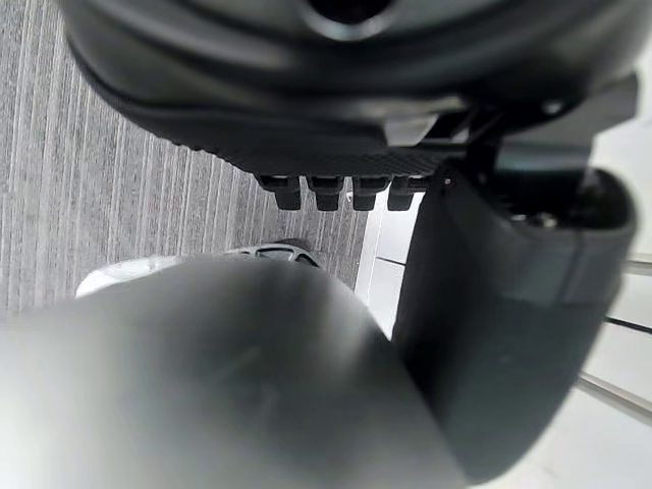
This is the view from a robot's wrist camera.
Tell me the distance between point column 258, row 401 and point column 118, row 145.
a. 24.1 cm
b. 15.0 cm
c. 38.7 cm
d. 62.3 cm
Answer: d. 62.3 cm
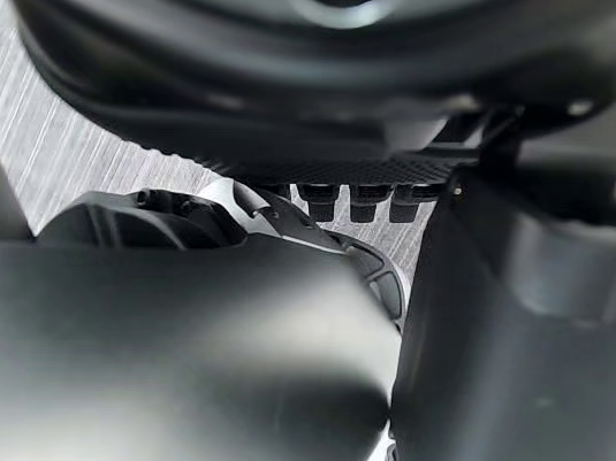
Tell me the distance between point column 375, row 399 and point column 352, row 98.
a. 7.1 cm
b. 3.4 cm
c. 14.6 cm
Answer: a. 7.1 cm
